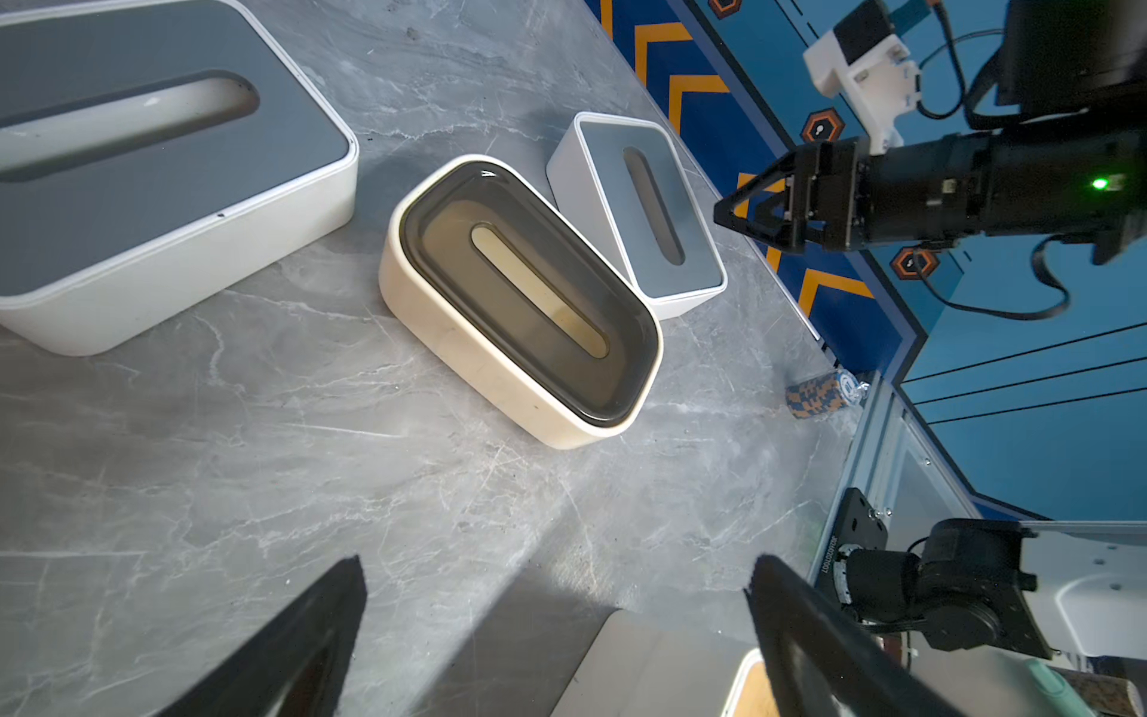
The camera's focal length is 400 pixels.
**Distance from the grey oval-slotted lid seen at [480, 198] to the small patterned can seen at [830, 392]?**
40.6 cm

**From the image, estimate how long the grey oval-slotted lid seen at [480, 198] really is.**
18.9 cm

**How far away from the viewer does the grey oval-slotted lid seen at [480, 198] sit?**
27.3 cm

